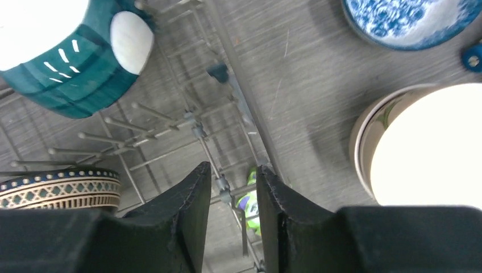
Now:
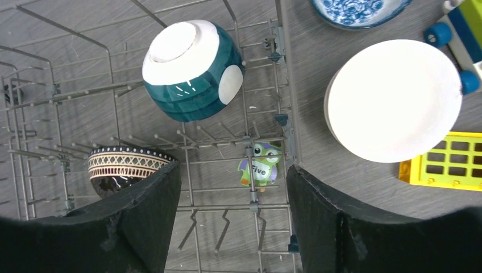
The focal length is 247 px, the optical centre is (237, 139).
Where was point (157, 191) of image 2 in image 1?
on the gripper
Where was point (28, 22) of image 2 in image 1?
out of view
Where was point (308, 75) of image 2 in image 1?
[323, 95]
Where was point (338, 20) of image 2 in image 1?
[368, 30]
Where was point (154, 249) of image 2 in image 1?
on the gripper
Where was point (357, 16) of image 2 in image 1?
[390, 26]
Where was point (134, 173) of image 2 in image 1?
hidden
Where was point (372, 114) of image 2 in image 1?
[425, 175]
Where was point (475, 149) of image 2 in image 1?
out of view
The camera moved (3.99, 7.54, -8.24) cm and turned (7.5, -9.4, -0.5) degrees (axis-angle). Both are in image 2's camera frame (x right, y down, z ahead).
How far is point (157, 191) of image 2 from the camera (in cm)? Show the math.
In image 1: it moves with the camera, so can't triangulate
Depth by eye ≈ 10.5 cm
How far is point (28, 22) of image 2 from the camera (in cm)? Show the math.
In image 1: out of view, so can't triangulate
Depth by eye ≈ 44.9 cm
